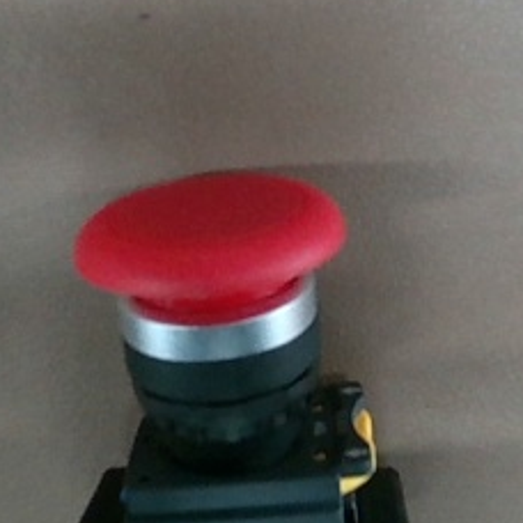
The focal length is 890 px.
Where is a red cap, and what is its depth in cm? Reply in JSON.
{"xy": [214, 246], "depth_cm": 12.5}
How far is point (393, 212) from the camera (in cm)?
14.9
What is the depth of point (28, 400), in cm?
15.7
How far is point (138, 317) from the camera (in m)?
0.129
